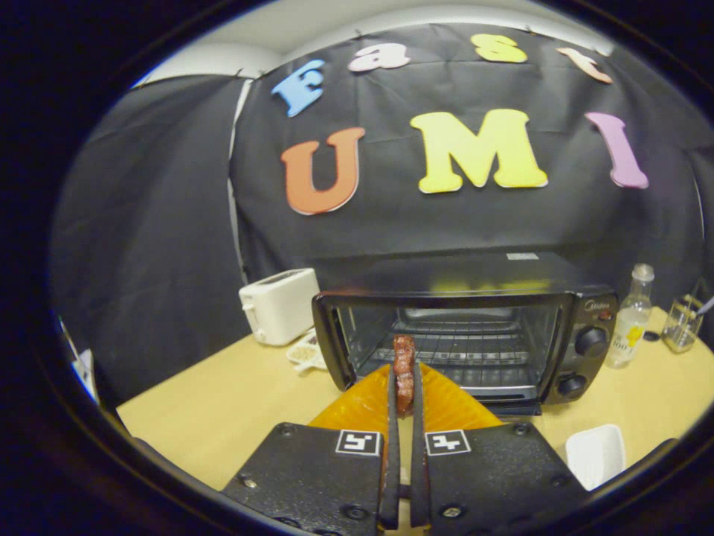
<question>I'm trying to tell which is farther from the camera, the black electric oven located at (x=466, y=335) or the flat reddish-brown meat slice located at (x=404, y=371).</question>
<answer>the black electric oven</answer>
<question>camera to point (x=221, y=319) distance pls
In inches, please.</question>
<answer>~32.5 inches</answer>
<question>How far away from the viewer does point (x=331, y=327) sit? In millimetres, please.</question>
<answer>~309 millimetres</answer>
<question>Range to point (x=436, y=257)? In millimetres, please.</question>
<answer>~626 millimetres</answer>
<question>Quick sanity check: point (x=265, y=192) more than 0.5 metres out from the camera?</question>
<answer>yes</answer>
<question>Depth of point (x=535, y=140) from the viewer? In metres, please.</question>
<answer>~0.425 metres</answer>
